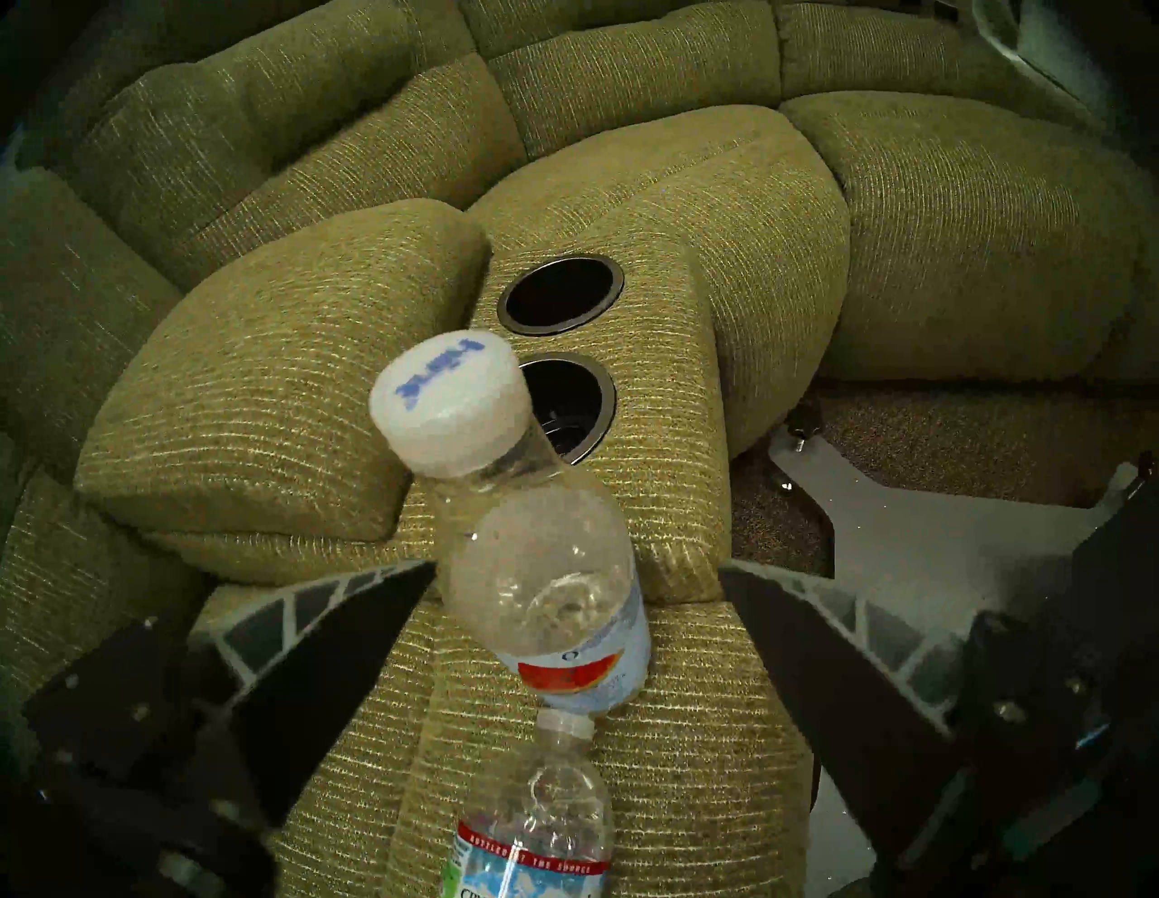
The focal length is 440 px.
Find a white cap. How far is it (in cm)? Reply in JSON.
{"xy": [452, 400], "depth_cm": 8.8}
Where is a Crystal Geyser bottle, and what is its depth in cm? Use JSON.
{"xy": [533, 833], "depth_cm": 15.1}
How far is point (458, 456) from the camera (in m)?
0.093
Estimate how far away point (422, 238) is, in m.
0.334
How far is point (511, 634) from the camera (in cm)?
13.1
